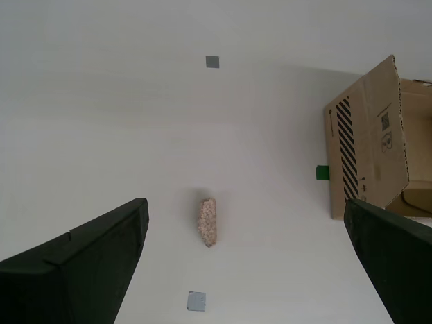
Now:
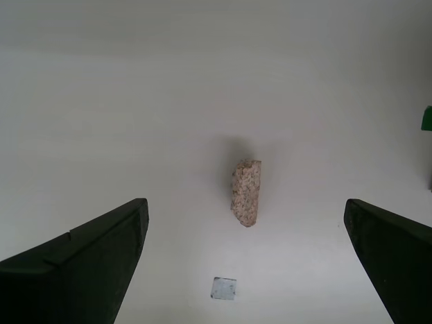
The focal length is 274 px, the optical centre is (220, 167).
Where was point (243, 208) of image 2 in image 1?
[205, 228]
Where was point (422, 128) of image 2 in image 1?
[317, 178]
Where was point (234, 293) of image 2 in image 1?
[205, 304]
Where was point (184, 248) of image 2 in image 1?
[165, 267]
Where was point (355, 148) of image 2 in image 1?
[275, 191]
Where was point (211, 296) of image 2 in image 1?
[187, 308]
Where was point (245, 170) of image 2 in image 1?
[204, 202]
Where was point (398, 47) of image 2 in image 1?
[289, 132]
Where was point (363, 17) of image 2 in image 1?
[267, 118]
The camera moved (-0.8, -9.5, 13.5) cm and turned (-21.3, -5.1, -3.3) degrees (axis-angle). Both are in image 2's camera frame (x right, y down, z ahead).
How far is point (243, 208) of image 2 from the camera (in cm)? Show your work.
Match in image 1: (205, 228)
Lens distortion: small
Without the rotation = (205, 228) rotated by (21.3, 5.1, 3.3) degrees = (229, 125)
Disparity in y = 125 - 208 = -83 px
Pixels from centre = 125 - 167 = -42 px
Depth = (focal length · move down - pixels from centre · move ahead) / disparity = (274 · (-9.5) - (-42) · 13.5) / (-83) = (-2603 - (-567)) / (-83) = -2036 / (-83) = 24.5 cm
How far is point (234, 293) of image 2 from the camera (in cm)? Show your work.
Match in image 1: (205, 304)
Lens distortion: small
Without the rotation = (205, 304) rotated by (21.3, 5.1, 3.3) degrees = (226, 192)
Disparity in y = 192 - 293 = -101 px
Pixels from centre = 192 - 167 = 25 px
Depth = (focal length · move down - pixels from centre · move ahead) / disparity = (274 · (-9.5) - 25 · 13.5) / (-101) = (-2603 - 337.5) / (-101) = -2940.5 / (-101) = 29.1 cm
